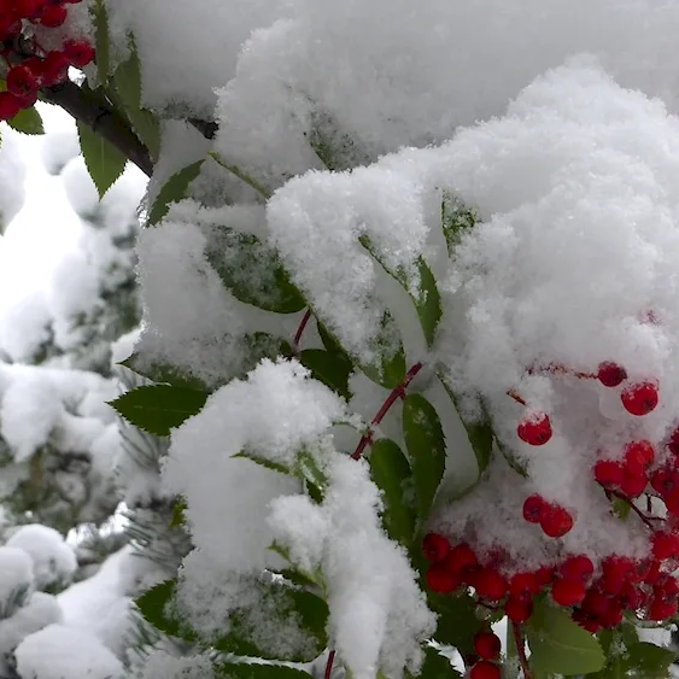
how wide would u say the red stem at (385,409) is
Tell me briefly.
To fit around the red stem at (385,409), the fingers should spread 2 mm.

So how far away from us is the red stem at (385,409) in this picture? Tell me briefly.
Measured from the camera, the red stem at (385,409) is 325 mm away.

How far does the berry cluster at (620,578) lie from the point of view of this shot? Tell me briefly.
From the lens, the berry cluster at (620,578) is about 336 mm away.

